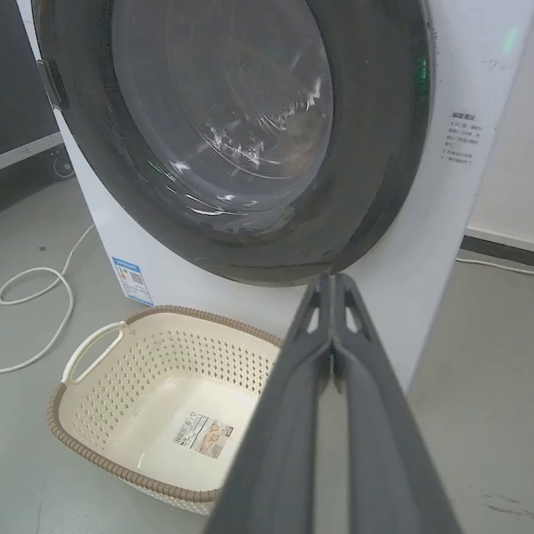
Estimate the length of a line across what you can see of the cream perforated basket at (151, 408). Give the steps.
True size ≈ 25.5 cm
Endpoints: (121, 479), (193, 310)
Size in the image = √((193 - 121)² + (479 - 310)²) = 184 px
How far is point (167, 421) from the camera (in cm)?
59.6
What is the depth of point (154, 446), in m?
0.565
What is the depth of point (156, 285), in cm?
70.1
